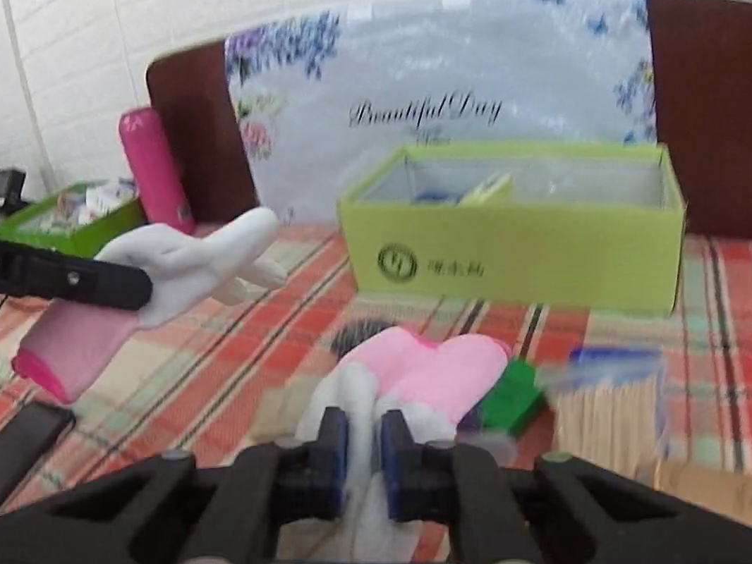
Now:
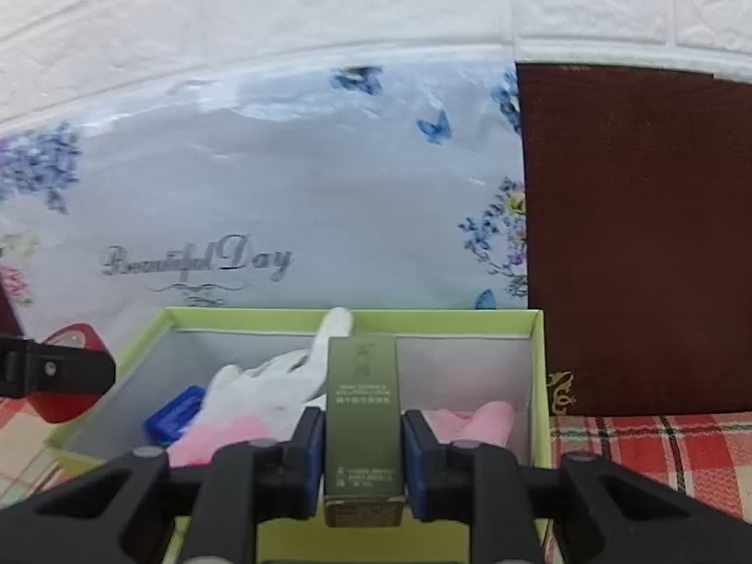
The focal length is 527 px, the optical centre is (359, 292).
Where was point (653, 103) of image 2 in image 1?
[728, 19]
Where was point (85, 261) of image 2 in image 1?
[332, 115]
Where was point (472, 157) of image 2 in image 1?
[620, 46]
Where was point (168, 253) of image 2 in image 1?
[409, 104]
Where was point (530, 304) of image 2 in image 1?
[658, 141]
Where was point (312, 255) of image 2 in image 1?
[517, 106]
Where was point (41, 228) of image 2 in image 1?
[293, 91]
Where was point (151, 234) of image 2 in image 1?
[395, 92]
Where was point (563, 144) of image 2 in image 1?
[674, 41]
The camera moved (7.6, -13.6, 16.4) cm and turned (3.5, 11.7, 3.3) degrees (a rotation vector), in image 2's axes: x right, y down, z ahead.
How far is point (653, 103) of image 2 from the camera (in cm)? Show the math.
In image 1: (728, 19)
Lens distortion: too large to triangulate
Depth: about 25.7 cm
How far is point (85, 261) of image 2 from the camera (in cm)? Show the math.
In image 1: (332, 115)
Lens distortion: too large to triangulate
Depth: about 40.7 cm
